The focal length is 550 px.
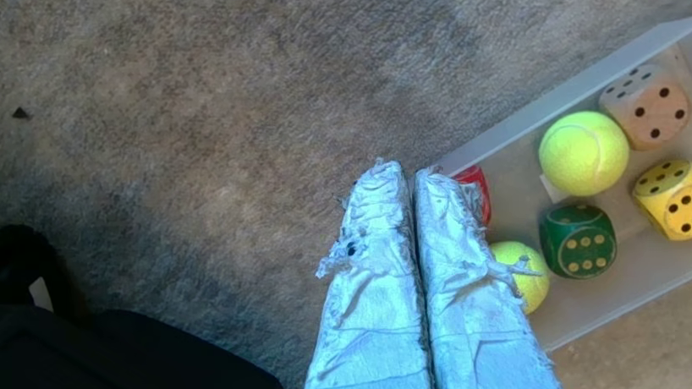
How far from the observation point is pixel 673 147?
442 millimetres

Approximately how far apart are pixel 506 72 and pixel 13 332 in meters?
0.385

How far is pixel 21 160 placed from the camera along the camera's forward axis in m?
0.489

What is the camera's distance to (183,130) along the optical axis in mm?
472

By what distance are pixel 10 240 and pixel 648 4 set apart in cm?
53.8

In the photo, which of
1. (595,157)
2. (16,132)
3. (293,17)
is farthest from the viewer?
(16,132)

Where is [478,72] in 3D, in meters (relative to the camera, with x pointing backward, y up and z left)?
(-0.439, 0.098, -0.106)

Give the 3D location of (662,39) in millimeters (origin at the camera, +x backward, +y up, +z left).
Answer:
(-366, 105, -215)

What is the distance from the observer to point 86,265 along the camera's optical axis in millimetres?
517

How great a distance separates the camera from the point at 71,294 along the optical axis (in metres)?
0.524

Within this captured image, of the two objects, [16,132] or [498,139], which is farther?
[16,132]

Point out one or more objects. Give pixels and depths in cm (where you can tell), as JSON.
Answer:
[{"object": "red die", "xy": [480, 192]}, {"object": "dark green die", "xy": [577, 239], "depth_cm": 42.2}, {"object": "beige die", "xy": [645, 105], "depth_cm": 38.9}, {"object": "yellow die", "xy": [678, 198], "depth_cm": 40.9}]

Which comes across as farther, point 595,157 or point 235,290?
point 235,290

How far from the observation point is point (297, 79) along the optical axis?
45.1 cm

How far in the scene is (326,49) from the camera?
1.451ft

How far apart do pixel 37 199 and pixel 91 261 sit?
73mm

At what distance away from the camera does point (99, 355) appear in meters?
0.338

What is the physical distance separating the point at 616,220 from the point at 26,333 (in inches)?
17.76
